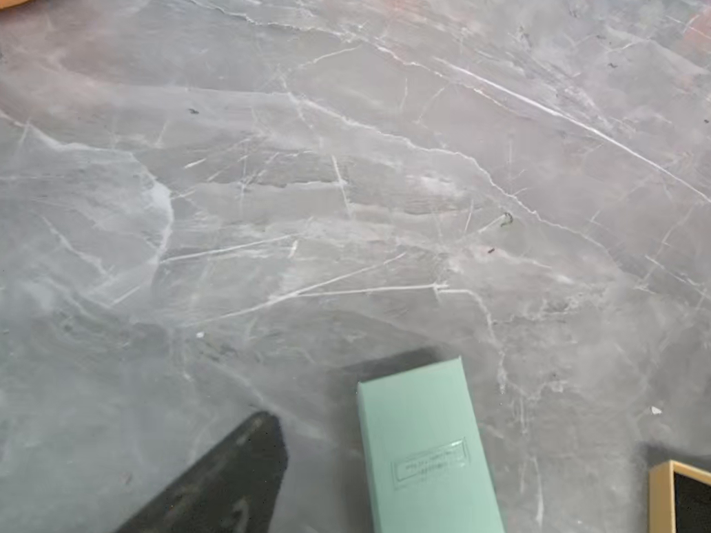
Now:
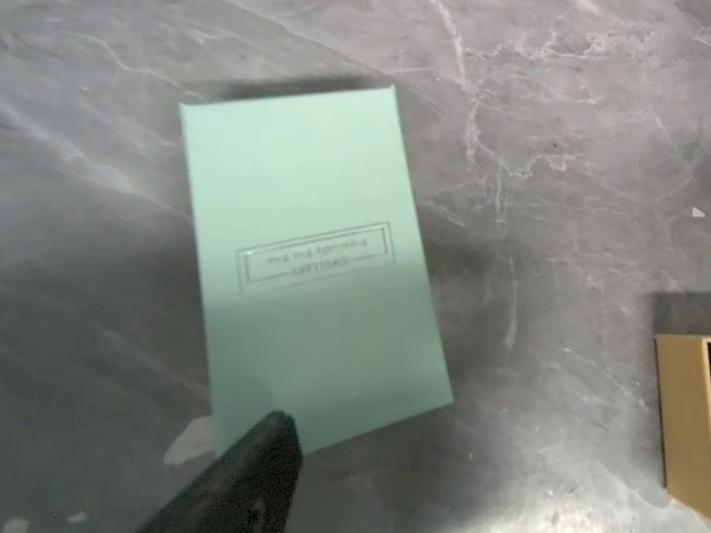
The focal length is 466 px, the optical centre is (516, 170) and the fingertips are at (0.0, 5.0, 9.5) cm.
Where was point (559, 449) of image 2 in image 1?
out of view
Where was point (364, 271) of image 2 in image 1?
[455, 470]
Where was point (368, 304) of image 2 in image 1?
[458, 490]
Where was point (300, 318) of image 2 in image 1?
[424, 502]
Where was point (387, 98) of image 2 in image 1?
[458, 364]
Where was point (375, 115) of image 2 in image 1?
[453, 375]
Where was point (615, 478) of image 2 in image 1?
out of view
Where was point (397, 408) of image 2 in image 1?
out of view
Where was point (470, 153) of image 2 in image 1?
[502, 387]
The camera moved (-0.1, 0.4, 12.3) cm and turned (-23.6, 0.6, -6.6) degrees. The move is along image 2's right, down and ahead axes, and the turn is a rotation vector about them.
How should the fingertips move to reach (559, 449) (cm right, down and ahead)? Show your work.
In image 1: out of view, so can't triangulate
Depth by eye ≈ 14.5 cm
Right of the camera ≈ 1.3 cm
Down from the camera ≈ 8.1 cm
From the fingertips = (right, down, depth) − fingertips = (1.3, 8.1, 14.5) − (0.0, 5.0, 9.5) = (1.3, 3.1, 5.0) cm
Between the fingers? no
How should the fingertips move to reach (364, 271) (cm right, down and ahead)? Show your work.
In image 1: (455, 470)
Lens distortion: small
Without the rotation = (455, 470) rotated by (23.6, -0.6, 6.6) degrees = (440, 238)
Shift in x = 440 − 364 = 76 px
Pixels from centre = 440 − 516 = -76 px
Depth = (focal length × move right − pixels from centre × move ahead) ÷ shift = (466 × (-0.1) − (-76) × 12.3) ÷ 76 = (-46.6 − (-934.8)) ÷ 76 = 888.2 ÷ 76 = 11.7 cm
Right of the camera = (x − centre x) × depth ÷ focal length = (364 − 516) × 11.7 ÷ 466 = -3.8 cm
Down from the camera = (y − centre y) × depth ÷ focal length = (271 − 170) × 11.7 ÷ 466 = 2.5 cm
From the fingertips = (right, down, depth) − fingertips = (-3.8, 2.5, 11.7) − (0.0, 5.0, 9.5) = (-3.8, -2.5, 2.2) cm
Between the fingers? no
